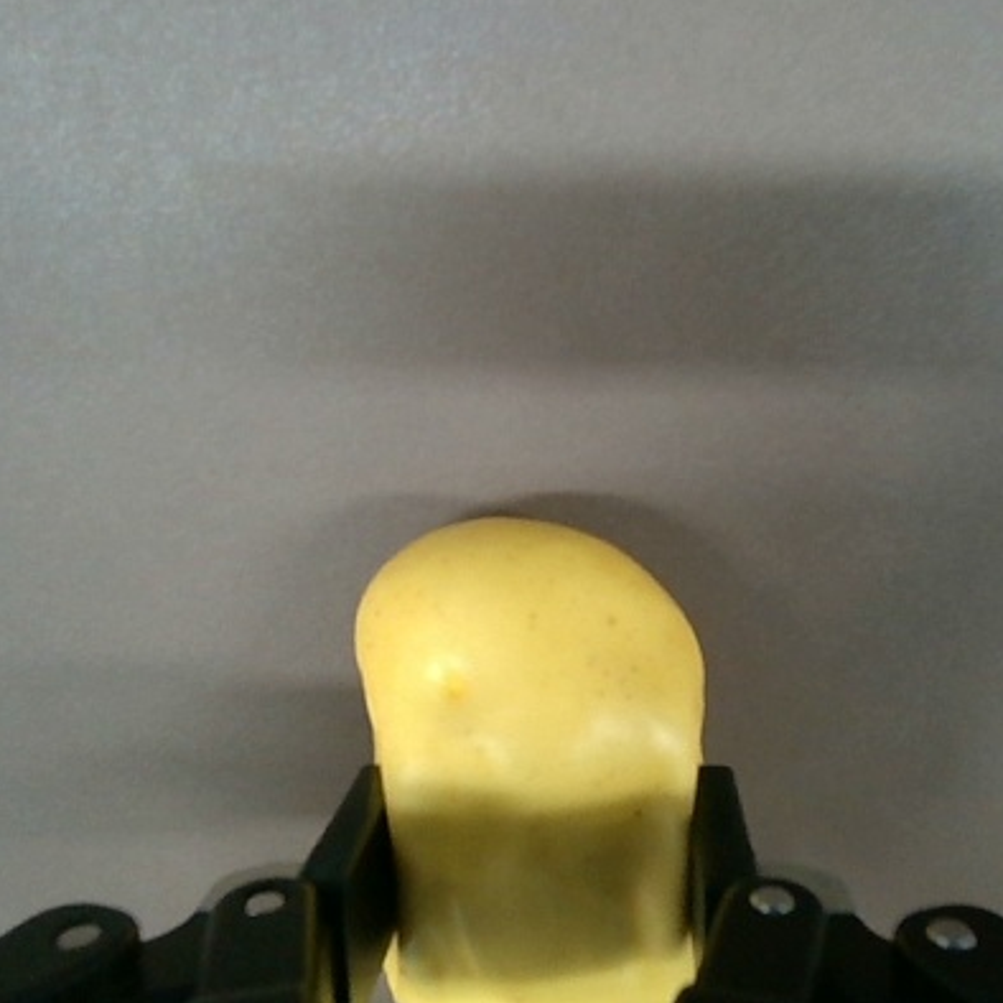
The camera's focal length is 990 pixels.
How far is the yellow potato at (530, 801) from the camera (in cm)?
14.1
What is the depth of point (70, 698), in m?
0.158
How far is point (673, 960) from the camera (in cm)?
14.4
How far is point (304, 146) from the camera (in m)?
0.134
